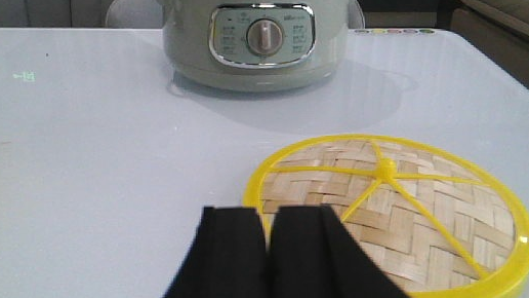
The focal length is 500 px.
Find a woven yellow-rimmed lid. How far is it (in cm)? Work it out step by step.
Pixel: (399, 222)
Edge pixels: (274, 153), (527, 276)
Apparent size = √((527 - 274)² + (276 - 153)²) = 281 px
Actual size ≈ 21.8 cm
Depth = focal length × actual size / apparent size = 500 × 21.8 / 281 = 38.8 cm
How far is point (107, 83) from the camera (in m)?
0.660
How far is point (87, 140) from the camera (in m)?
0.525
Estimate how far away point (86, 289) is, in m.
0.343
